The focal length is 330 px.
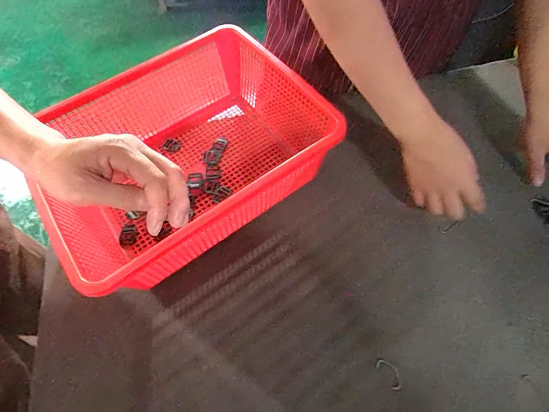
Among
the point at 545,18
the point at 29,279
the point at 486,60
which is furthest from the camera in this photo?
the point at 486,60

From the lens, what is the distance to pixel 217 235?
0.42m

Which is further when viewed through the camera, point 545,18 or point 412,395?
point 545,18

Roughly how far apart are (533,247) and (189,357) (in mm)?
471

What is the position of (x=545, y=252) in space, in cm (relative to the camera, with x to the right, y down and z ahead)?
(36.1, 6.2, 43.6)

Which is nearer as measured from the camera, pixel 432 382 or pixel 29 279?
pixel 432 382

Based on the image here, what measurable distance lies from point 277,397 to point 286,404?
0.039 feet

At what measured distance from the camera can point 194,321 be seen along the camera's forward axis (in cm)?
40.5

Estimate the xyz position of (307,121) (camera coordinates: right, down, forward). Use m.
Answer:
(0.046, -0.117, 0.451)

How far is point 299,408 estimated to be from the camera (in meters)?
0.37

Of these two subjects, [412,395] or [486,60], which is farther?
[486,60]

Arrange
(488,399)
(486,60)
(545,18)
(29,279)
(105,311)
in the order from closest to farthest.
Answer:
(488,399) < (105,311) < (29,279) < (545,18) < (486,60)

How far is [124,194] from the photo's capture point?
0.818ft

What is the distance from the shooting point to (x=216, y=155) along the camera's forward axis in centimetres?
51.5

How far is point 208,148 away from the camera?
1.713 ft

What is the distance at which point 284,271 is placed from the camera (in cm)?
43.0

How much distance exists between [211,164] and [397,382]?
379 millimetres

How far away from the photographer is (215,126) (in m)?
0.55

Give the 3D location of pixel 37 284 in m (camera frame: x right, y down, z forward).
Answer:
(-0.360, 0.119, 0.495)

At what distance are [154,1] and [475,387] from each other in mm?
2106

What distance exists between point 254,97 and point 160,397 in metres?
0.44

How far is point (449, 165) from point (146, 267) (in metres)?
0.36

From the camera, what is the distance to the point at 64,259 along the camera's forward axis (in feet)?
1.07
